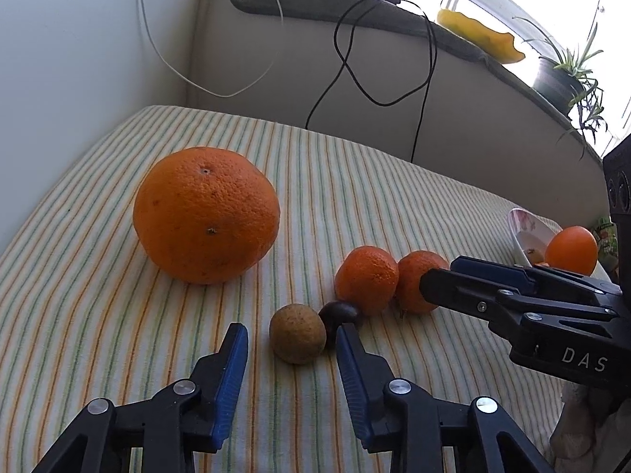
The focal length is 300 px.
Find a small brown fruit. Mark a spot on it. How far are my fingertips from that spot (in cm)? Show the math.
Where the fingertips would meet: pixel (291, 332), depth ≈ 13.1 cm
Small brown fruit: pixel (296, 329), depth ≈ 11.9 cm
Ahead = object depth − fingertip depth = 11.9 − 13.1 = -1.2 cm
Right of the fingertips ≈ 0.2 cm
Down from the fingertips ≈ -0.4 cm
Straight-line distance = √(ahead² + right² + down²) = √((-1.2)² + 0.2² + (-0.4)²) = 1.3 cm
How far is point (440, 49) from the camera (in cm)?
34.3
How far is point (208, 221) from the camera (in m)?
0.12
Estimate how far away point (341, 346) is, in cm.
10.6
